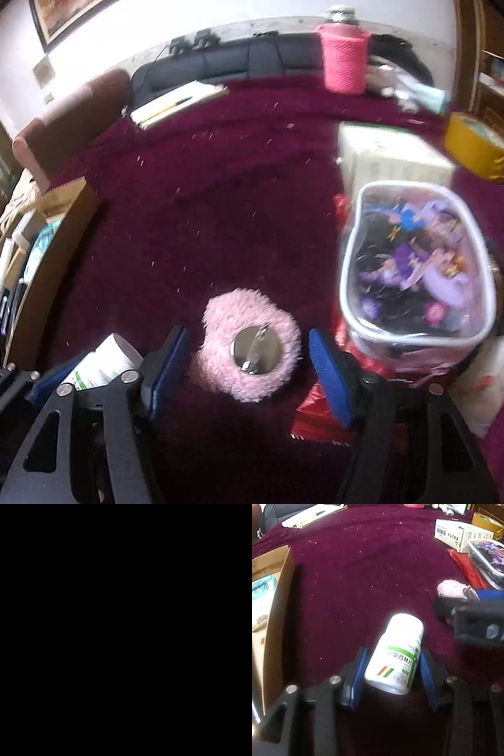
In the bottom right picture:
Operator: What would you say the width of the white medicine bottle located at (396, 656) is in metres? Number only.
Robot: 0.032
Operator: For the white medicine bottle located at (396, 656) and the maroon plush cloth located at (357, 563), which is farther from the camera?
Robot: maroon plush cloth
Operator: How far back from the lens is the open box located at (279, 583) in metres? Number only.
Robot: 0.130
Operator: So how far is the maroon plush cloth located at (357, 563) from the white medicine bottle located at (396, 656) in metres? Number only.
Robot: 0.159
